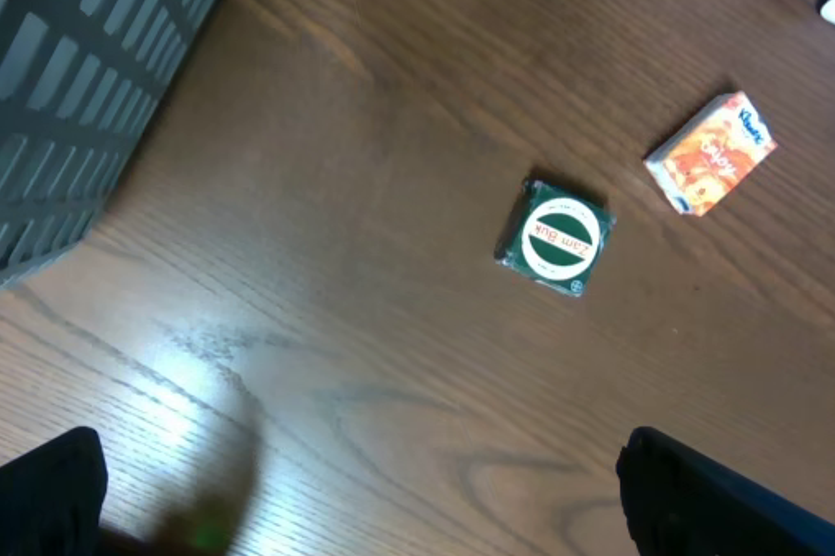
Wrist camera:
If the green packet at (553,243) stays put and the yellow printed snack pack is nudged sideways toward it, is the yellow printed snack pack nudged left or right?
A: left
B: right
A
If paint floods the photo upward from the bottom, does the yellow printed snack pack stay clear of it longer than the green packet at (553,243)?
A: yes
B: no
A
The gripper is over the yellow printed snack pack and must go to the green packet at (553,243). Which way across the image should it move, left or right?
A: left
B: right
A
